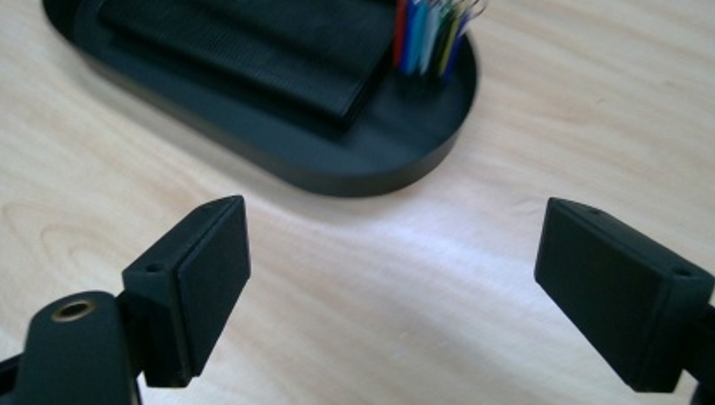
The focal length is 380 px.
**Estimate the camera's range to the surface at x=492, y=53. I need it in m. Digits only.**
0.267

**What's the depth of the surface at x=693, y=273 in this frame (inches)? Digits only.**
2.5

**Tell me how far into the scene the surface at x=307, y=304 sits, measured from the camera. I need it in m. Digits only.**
0.195

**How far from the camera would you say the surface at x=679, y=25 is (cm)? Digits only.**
28.2

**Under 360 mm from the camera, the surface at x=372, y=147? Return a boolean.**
true

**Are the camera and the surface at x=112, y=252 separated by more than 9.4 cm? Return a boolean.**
true

